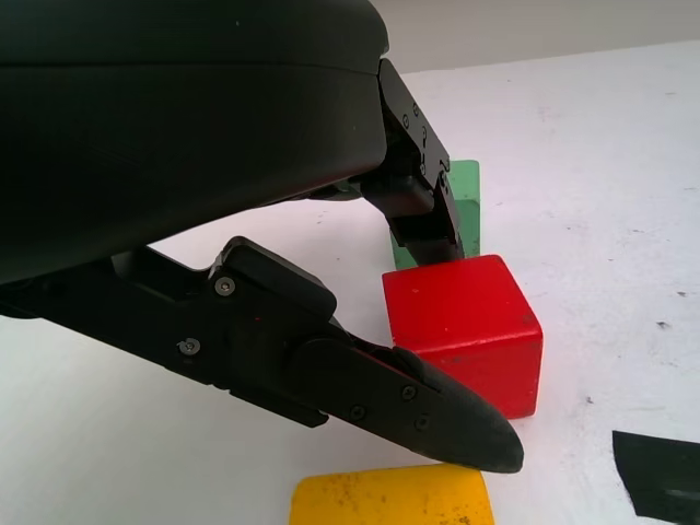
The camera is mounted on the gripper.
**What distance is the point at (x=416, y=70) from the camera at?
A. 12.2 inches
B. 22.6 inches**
B.

